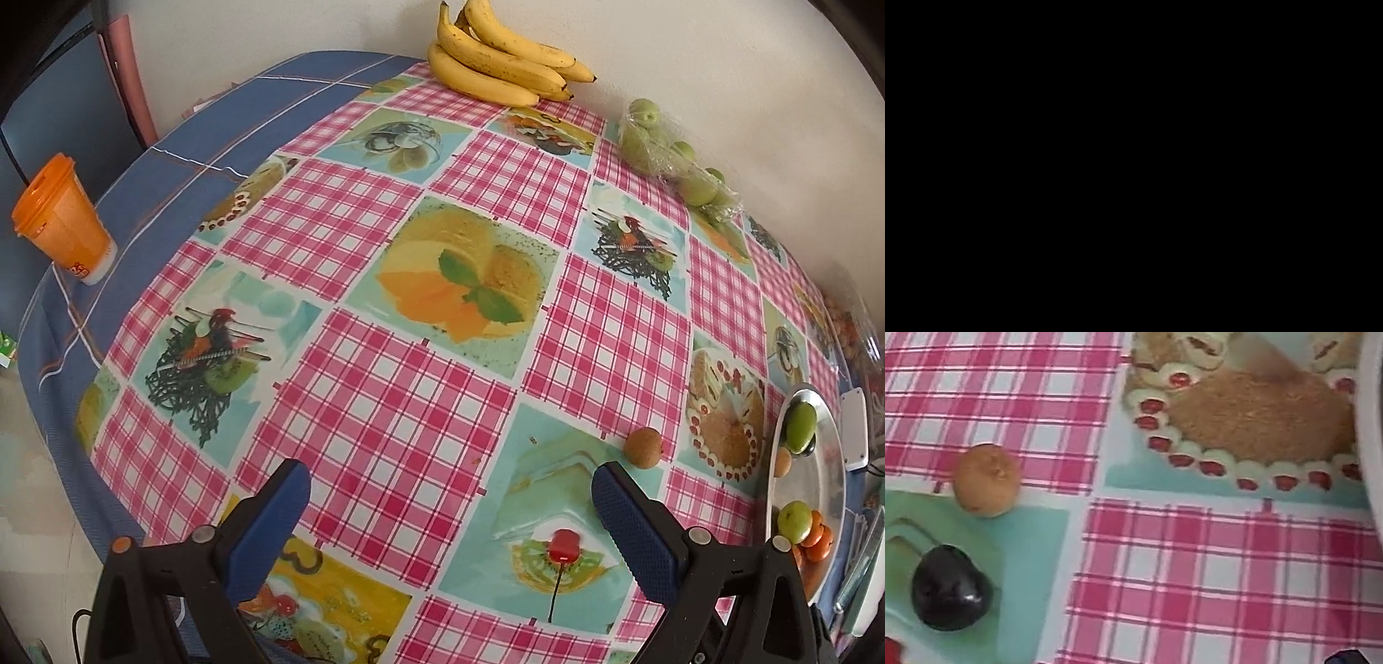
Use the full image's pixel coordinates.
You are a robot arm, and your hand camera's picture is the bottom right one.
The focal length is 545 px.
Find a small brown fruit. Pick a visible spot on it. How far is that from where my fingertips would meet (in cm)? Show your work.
Where the fingertips would meet: at (1089, 649), depth: about 12.9 cm
Small brown fruit: at (987, 480), depth: about 17.8 cm
Ahead = object depth - fingertip depth = 17.8 - 12.9 = 4.9 cm
Right of the fingertips: about -3.3 cm
Down from the fingertips: about -4.3 cm
Distance = sqrt(ahead^2 + right^2 + down^2) = sqrt(4.9^2 + (-3.3)^2 + (-4.3)^2) = 7.3 cm
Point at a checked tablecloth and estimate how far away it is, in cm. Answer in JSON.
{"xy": [1204, 600], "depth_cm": 16.5}
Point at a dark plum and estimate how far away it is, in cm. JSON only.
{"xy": [951, 589], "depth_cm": 16.5}
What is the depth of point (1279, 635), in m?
0.155
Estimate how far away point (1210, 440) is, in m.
0.189
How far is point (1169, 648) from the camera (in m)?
0.161
